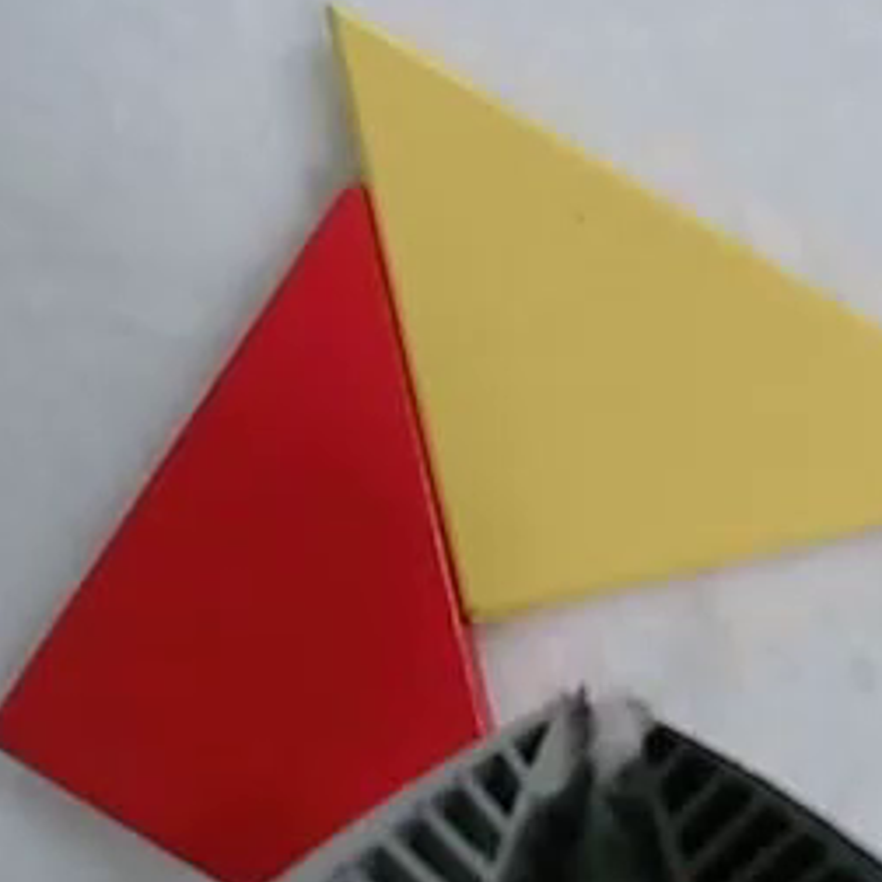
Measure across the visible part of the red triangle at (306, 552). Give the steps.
Actual size ≈ 3.7 cm
Edge pixels: (165, 458), (474, 664)
Size in pixels = √((474 - 165)² + (664 - 458)²) = 371 px
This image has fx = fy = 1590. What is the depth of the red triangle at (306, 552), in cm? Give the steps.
Distance = focal length × actual size / size in pixels = 1590 × 3.7 / 371 = 15.9 cm
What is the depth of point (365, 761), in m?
0.16
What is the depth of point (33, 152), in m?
0.16
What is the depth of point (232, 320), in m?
0.16
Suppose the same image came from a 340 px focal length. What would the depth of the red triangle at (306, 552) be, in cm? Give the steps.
Distance = focal length × actual size / size in pixels = 340 × 3.7 / 371 = 3.4 cm
